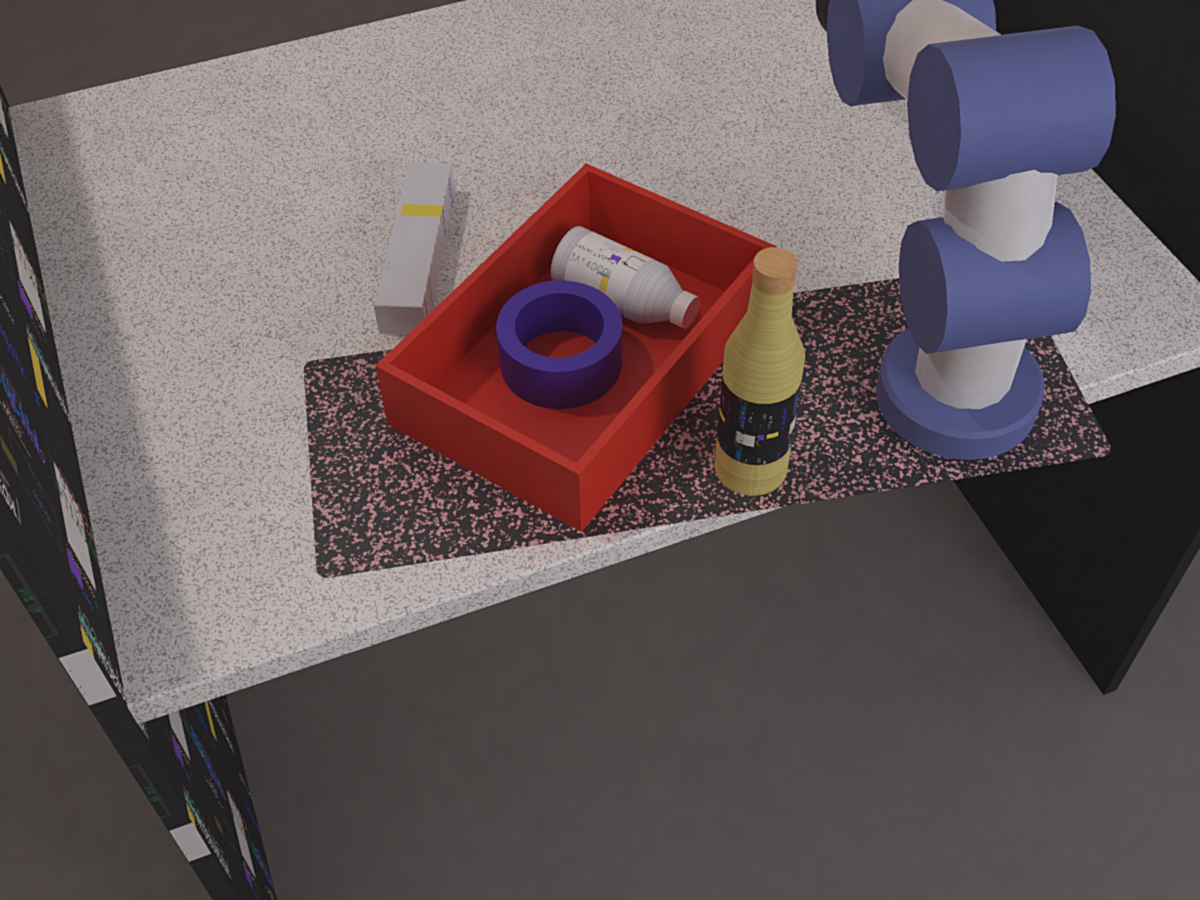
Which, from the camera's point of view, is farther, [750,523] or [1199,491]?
[750,523]

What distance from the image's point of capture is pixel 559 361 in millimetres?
1135

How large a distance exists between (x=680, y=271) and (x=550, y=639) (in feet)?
2.364

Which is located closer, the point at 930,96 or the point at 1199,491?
the point at 930,96

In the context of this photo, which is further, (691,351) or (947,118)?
(691,351)

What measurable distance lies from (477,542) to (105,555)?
0.966ft

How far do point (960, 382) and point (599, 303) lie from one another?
309mm

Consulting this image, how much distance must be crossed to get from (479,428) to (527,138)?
0.443m

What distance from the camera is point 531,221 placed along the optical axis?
120.7cm

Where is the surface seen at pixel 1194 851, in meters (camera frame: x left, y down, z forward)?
(-0.715, 0.483, 1.643)

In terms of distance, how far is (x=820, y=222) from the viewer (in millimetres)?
1313

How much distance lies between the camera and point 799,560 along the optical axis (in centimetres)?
191.0

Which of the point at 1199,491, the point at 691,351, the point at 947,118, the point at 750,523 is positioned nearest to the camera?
the point at 947,118

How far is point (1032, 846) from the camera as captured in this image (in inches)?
64.92

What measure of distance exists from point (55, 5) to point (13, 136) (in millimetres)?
1569

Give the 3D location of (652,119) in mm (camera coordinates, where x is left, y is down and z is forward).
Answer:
(-54, -342, 1413)

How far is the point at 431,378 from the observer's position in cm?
117.3

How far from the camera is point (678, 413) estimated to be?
116.2 cm

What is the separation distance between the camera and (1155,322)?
48.25 inches

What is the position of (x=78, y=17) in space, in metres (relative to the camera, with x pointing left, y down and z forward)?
(1.047, -0.868, 2.742)

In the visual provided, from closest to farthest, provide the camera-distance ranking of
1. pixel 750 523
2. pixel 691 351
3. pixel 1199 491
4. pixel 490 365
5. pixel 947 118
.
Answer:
pixel 947 118
pixel 691 351
pixel 490 365
pixel 1199 491
pixel 750 523

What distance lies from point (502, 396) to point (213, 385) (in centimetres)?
25.4

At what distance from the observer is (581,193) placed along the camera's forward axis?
1256 mm
